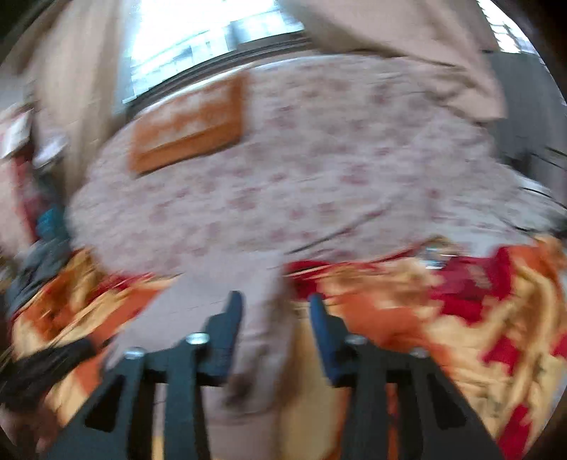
Measure the straight-line distance from pixel [447, 215] to pixel [97, 268]. In centimetres, please.
100.4
In terms of distance from the camera, does pixel [97, 268] exceed pixel [413, 279]?
Yes.
Checking: how far is pixel [276, 224] from my camera right now? In centimetres, please.
46.1
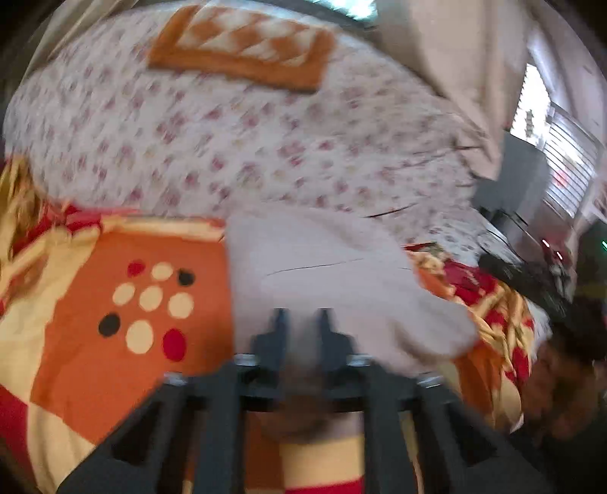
Measure the straight-line distance from pixel [385, 166] to pixel [138, 147]. In centimetres, please.
56.8
In terms of distance from the camera, does pixel [138, 147] exceed pixel [127, 349]?
Yes.
Checking: how far is pixel [176, 102] from my camera right now? In centimetres, please.
33.7
